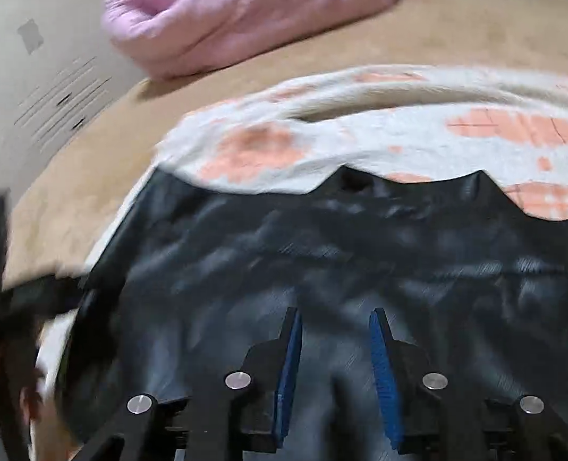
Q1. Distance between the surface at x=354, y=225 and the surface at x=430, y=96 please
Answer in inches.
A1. 9.7 inches

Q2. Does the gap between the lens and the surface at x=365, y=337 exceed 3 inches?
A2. yes

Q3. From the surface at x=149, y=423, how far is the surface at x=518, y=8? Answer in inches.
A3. 45.9 inches

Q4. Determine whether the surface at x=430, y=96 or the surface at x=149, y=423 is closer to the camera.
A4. the surface at x=149, y=423

